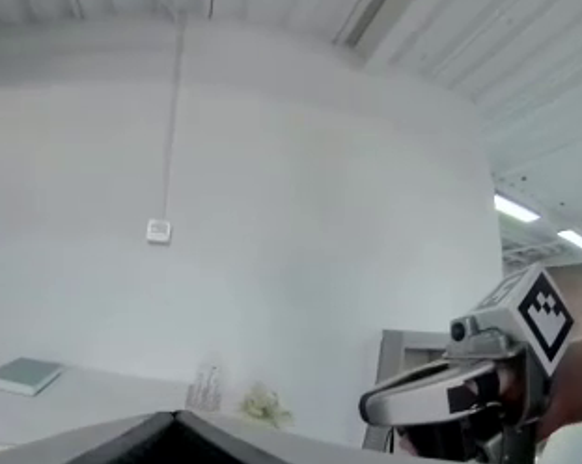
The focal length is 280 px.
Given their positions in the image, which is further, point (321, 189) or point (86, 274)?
point (321, 189)

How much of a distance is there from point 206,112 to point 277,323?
0.96 meters

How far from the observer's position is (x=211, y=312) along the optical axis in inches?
40.38

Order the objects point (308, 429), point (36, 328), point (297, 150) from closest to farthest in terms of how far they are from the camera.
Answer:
point (36, 328) → point (308, 429) → point (297, 150)

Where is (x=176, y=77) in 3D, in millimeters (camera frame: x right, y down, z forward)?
(-481, -757, 1206)

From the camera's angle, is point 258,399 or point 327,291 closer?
point 258,399

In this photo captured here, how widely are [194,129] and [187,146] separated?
0.301 ft

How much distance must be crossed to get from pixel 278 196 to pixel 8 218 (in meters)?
1.17

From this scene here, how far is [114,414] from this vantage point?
0.52m

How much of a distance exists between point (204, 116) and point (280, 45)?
66.6 centimetres

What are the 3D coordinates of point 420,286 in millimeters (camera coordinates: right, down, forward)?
(650, 247, 1451)

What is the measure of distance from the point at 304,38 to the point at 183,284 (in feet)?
4.98

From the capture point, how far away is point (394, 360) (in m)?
1.20

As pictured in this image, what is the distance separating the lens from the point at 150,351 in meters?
0.90

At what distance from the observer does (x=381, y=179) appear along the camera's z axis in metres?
1.49

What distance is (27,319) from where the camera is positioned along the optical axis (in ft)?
2.36

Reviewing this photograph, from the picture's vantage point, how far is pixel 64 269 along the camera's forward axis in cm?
82.8

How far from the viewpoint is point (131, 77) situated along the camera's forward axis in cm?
112.3

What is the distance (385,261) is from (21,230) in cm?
161.8

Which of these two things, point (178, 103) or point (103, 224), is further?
point (178, 103)

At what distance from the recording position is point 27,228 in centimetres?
79.4

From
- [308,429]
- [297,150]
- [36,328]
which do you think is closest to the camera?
[36,328]

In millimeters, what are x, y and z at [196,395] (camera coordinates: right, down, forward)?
(-248, 490, 719)
